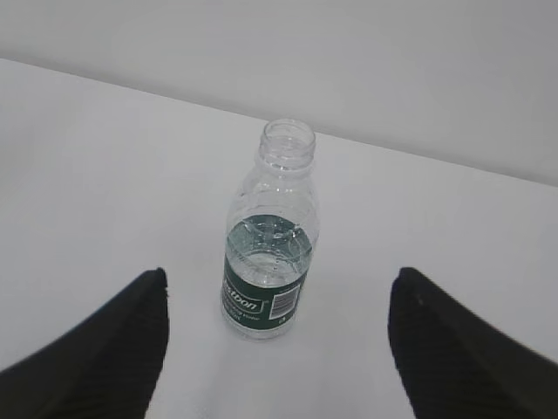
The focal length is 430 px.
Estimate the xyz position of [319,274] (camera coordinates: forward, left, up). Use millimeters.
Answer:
(385, -35, -73)

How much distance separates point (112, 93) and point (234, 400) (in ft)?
1.367

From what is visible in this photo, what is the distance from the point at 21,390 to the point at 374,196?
17.13 inches

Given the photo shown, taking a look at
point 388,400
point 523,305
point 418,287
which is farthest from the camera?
point 523,305

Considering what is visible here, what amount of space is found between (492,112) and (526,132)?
0.051m

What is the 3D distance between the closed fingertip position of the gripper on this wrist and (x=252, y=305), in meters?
0.174

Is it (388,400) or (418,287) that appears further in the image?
(388,400)

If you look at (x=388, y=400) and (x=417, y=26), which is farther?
(x=417, y=26)

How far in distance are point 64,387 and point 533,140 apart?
1.915 ft

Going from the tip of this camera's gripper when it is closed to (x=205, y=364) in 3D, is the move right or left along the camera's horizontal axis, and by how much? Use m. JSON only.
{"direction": "left", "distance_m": 0.054}

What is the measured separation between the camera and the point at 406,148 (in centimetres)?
57.6

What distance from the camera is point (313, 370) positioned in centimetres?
31.9

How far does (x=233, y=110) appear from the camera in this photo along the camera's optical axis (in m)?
0.593

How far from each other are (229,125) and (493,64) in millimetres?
312

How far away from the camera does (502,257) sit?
432 millimetres

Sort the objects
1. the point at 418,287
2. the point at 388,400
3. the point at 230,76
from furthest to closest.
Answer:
1. the point at 230,76
2. the point at 388,400
3. the point at 418,287

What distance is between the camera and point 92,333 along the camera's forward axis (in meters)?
0.084

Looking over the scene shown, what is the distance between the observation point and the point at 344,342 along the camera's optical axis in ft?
1.114

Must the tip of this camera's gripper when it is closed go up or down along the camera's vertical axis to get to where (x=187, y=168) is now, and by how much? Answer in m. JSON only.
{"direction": "up", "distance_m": 0.054}

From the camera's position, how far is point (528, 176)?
56.6cm

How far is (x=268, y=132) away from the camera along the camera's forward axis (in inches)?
9.06

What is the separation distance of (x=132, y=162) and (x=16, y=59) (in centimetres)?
31.0

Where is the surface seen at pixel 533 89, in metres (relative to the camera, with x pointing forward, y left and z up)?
(0.487, -0.284, 0.118)

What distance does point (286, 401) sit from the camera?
300 millimetres

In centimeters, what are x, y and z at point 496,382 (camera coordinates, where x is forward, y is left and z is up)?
(6.8, -3.4, -3.0)

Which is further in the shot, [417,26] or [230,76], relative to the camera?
[230,76]

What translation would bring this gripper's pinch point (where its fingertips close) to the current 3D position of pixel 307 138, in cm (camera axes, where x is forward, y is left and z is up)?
(10.9, -1.5, 5.5)
